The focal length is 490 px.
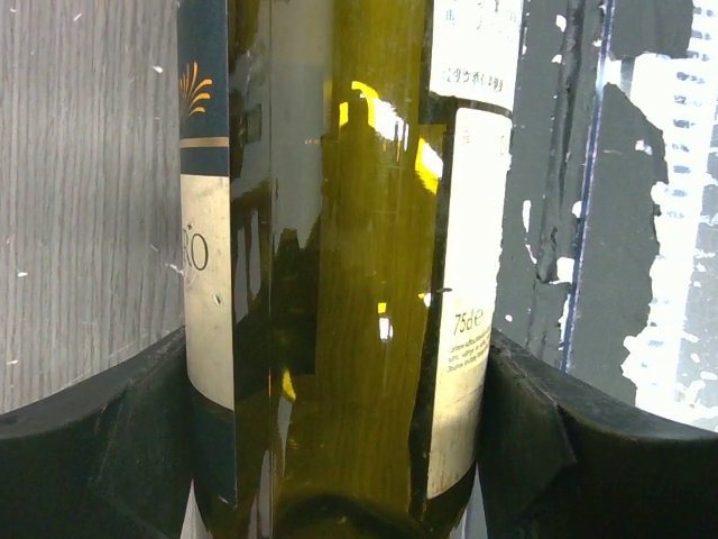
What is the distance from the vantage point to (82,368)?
18.9cm

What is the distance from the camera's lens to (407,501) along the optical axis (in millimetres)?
97

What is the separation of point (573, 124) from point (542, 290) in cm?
7.9

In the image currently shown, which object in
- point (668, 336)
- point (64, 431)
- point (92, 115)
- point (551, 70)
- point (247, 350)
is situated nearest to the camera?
point (64, 431)

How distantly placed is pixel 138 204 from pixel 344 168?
13.6 cm

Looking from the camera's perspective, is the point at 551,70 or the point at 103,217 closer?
the point at 103,217

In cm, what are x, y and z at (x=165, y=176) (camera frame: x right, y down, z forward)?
(-7.7, -3.7, 19.0)

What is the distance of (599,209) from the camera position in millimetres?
235

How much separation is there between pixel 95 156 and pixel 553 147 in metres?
0.198

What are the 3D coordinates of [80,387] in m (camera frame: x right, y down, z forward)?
(-0.053, 0.023, 0.090)

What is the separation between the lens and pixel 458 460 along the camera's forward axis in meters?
0.103

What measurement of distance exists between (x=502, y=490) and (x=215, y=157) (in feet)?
0.296

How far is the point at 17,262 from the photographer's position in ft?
0.591

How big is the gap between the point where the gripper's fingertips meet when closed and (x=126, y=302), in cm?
9.6

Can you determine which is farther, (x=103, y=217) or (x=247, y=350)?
(x=103, y=217)

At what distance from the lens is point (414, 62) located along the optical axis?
81 mm

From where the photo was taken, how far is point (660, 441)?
0.175ft

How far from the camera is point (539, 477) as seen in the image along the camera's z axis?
0.280ft

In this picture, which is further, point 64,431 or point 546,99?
point 546,99

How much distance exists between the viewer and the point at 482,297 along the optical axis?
0.100 m

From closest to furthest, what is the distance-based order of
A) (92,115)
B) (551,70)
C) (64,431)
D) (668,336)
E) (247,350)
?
1. (64,431)
2. (247,350)
3. (92,115)
4. (551,70)
5. (668,336)

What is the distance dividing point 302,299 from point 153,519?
5.7cm

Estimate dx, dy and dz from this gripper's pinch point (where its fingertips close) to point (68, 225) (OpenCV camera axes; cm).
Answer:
(-10.5, -3.6, 3.4)

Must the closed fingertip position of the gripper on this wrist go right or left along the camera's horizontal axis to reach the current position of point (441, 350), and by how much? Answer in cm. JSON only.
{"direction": "right", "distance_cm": 2.4}

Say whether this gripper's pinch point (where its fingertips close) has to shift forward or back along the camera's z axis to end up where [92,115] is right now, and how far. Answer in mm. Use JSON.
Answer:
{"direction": "forward", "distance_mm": 33}

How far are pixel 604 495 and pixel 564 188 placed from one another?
19.1 centimetres

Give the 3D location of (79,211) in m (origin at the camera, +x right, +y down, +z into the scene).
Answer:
(-0.109, -0.022, 0.184)
